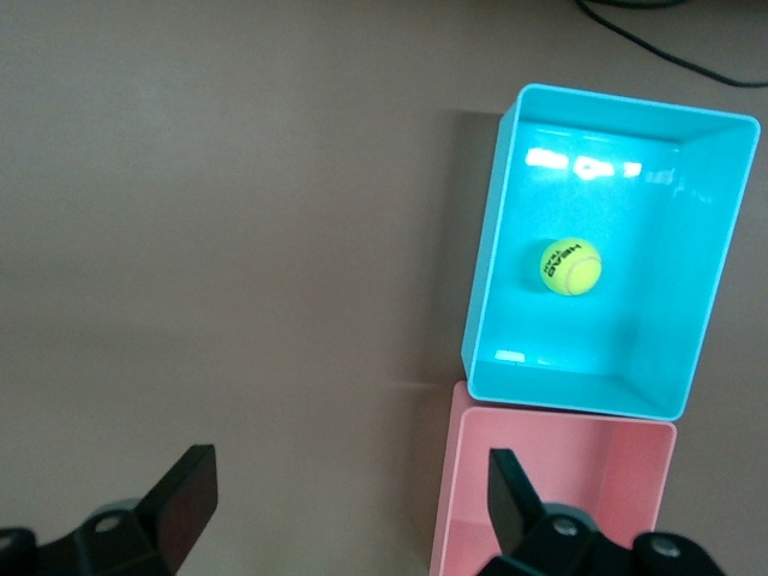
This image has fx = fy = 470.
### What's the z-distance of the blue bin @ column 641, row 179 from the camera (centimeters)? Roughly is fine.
55 centimeters

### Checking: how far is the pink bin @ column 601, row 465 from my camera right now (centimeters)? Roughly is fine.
62 centimeters

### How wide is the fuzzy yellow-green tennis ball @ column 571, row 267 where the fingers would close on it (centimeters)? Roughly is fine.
6 centimeters

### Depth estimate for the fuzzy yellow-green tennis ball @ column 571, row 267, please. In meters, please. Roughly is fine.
0.50 meters

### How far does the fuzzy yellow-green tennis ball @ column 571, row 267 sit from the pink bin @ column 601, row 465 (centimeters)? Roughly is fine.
30 centimeters

